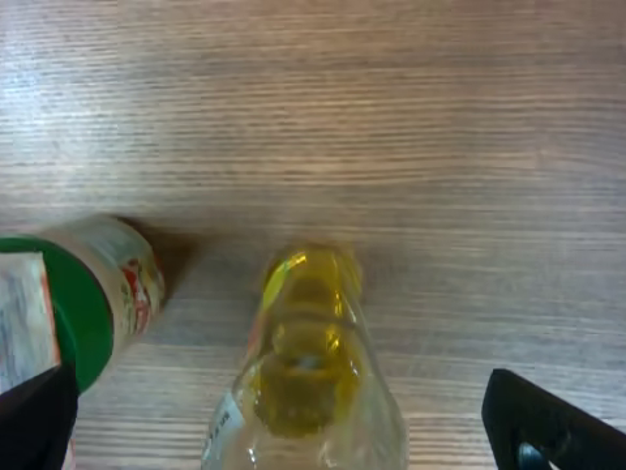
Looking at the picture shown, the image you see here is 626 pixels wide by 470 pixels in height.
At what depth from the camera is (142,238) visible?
201mm

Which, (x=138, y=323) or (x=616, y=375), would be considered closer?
(x=138, y=323)

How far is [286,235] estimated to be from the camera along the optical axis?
206 millimetres

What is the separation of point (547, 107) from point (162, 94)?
0.575 feet

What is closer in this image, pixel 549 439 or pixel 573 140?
pixel 549 439

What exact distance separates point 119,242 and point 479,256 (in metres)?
0.166

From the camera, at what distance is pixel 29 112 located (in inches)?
7.71

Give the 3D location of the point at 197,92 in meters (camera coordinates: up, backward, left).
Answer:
(0.067, -0.194, 0.054)

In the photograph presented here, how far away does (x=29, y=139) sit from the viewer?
7.79 inches

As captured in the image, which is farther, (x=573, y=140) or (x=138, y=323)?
(x=573, y=140)

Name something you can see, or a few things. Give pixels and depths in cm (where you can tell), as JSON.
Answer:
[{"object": "jar", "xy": [97, 307], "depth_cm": 14.3}, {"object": "upright yellow bottle", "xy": [304, 346]}, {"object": "table", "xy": [454, 156], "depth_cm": 19.9}]

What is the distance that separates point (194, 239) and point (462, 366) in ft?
0.486

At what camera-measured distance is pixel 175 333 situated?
216mm

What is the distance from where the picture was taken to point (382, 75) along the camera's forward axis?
0.633 ft

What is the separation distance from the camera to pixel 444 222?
0.672 ft

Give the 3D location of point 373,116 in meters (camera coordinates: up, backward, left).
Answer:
(0.054, -0.196, -0.027)

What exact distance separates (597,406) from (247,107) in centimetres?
22.8

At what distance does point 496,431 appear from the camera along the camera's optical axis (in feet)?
0.305
